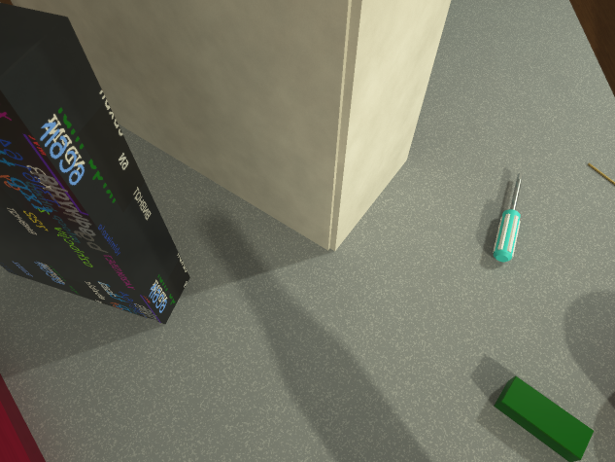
I'm wondering how far the screwdriver at pixel [508, 228] is from the block at pixel [544, 419]. 19.4 centimetres
camera to pixel [334, 453] distance pls 37.9 centimetres
Depth estimate for pixel [24, 453], please. 35.3 centimetres
please estimate depth for the screwdriver at pixel [508, 228] 48.2 centimetres
How far away does the block at pixel [544, 419] sit from the point where this was shot? 37.6 centimetres
Which would the camera see as farther away: pixel [121, 89] or pixel [461, 348]? pixel [121, 89]
